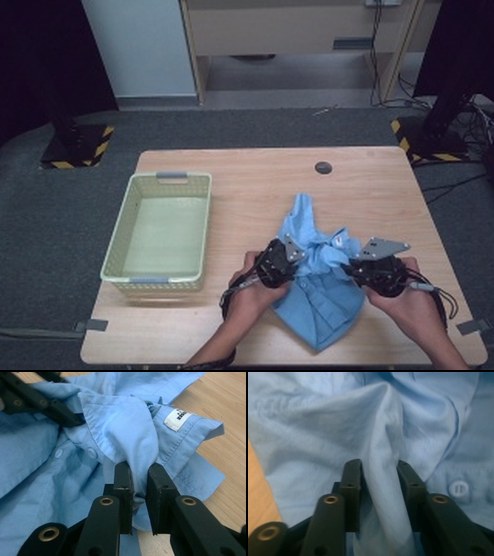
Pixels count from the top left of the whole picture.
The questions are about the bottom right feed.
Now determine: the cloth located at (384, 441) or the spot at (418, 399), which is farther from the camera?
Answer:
The spot at (418, 399).
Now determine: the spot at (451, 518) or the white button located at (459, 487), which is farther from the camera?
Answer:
The white button located at (459, 487).
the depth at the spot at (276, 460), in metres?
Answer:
0.112 metres.
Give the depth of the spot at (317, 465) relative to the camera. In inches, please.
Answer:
4.5 inches.
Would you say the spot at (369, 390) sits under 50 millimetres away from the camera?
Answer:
Nope.
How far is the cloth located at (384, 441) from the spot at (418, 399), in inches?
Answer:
2.1 inches.
